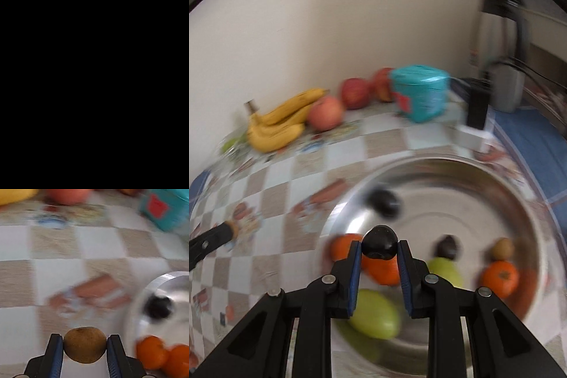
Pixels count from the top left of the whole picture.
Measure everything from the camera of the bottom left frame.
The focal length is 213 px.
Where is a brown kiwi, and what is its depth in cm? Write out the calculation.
Location: (84, 349)
Endpoints: (85, 326), (85, 363)
Apparent size = 363 - 326 = 37 px
True size ≈ 2.2 cm
Distance = focal length * true size / apparent size = 213 * 2.2 / 37 = 12.7 cm
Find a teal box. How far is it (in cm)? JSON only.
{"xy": [172, 205], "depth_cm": 31.1}
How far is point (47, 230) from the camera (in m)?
0.289
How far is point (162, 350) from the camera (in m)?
0.199
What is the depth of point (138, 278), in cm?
28.1
